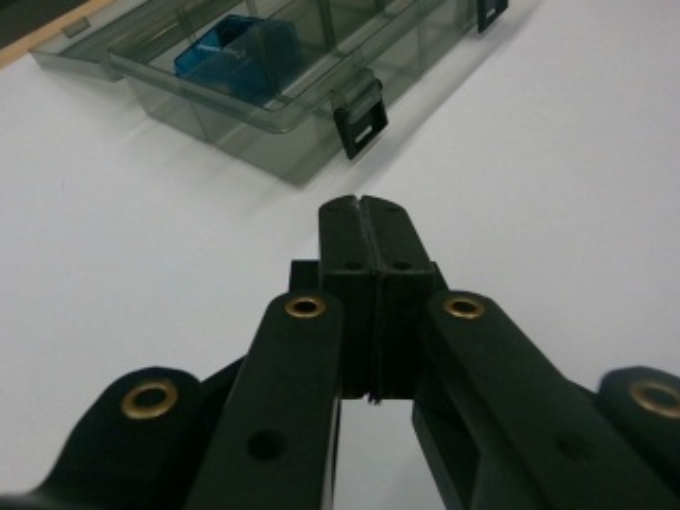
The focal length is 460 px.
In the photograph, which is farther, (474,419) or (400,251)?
(400,251)

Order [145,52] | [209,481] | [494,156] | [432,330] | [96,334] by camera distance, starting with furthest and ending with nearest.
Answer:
[145,52]
[494,156]
[96,334]
[432,330]
[209,481]

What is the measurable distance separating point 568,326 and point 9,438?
0.617 ft

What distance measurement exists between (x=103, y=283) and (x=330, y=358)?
15.7 cm

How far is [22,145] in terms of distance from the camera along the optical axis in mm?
267

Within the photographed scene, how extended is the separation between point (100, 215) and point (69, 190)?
3.4 cm

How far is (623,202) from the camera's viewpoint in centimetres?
17.3

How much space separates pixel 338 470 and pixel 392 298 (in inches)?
2.75

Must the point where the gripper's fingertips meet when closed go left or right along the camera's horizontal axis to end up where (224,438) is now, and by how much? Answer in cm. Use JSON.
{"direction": "left", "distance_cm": 2.0}

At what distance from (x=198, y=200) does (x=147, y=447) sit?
0.171 meters

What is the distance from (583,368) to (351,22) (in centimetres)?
22.9

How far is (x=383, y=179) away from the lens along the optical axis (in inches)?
7.88

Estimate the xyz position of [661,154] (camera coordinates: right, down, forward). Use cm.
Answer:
(12.8, -4.0, 18.5)

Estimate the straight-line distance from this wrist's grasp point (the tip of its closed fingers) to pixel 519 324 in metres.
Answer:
0.064

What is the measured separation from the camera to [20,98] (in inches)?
11.96

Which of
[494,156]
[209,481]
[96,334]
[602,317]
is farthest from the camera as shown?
[494,156]

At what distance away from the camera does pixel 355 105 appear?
0.627 ft

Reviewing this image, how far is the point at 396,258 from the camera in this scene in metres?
0.088

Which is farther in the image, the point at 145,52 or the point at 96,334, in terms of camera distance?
the point at 145,52

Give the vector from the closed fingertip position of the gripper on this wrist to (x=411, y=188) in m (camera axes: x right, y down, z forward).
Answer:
(0.023, -0.035, 0.082)

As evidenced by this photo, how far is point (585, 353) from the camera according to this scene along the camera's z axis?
14.0 cm

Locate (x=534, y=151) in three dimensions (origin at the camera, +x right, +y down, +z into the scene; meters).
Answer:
(0.082, -0.044, 0.197)

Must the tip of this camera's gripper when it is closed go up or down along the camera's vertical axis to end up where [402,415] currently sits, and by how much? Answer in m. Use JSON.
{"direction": "down", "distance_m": 0.041}

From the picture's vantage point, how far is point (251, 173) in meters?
0.217

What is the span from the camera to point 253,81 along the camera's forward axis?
235 mm

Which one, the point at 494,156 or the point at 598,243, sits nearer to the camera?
the point at 598,243

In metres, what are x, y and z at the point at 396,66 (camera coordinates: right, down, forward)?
(0.027, -0.089, 0.219)
